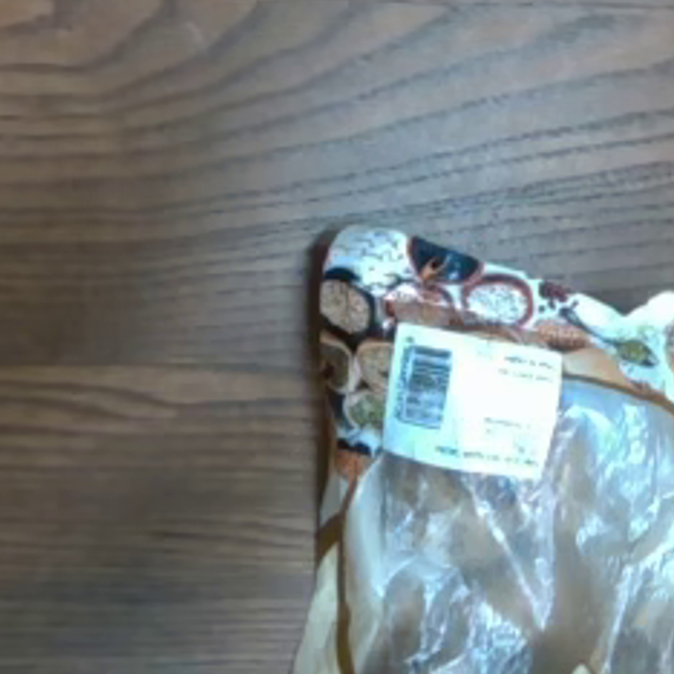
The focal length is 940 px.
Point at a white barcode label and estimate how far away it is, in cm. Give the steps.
Position in the image: (473, 387)
Edges: (389, 388), (553, 418)
Apparent size = √((553 − 389)² + (418 − 388)²) = 167 px
Physical size ≈ 4.8 cm
Depth = focal length × physical size / apparent size = 940 × 4.8 / 167 = 27.0 cm
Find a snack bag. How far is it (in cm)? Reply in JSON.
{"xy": [551, 419], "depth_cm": 27.1}
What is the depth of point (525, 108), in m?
0.316
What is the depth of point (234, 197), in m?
0.308
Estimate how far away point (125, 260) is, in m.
0.305
